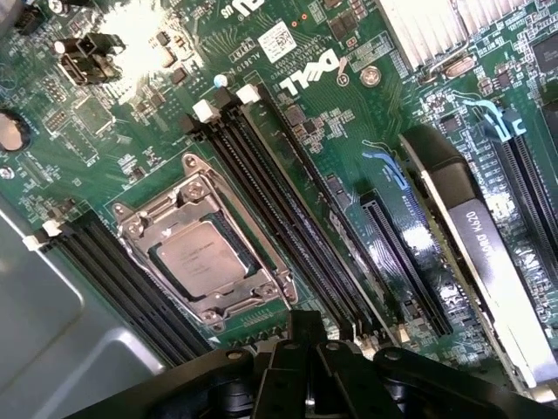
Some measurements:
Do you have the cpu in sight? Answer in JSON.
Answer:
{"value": true}
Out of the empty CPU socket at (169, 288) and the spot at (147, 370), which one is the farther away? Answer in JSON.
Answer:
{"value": null}
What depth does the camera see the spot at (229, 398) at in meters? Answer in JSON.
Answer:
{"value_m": 0.095}
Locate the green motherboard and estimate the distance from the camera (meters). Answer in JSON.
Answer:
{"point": [105, 121], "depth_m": 0.175}
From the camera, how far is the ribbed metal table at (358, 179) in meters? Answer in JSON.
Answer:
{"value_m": null}
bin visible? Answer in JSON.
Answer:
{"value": false}
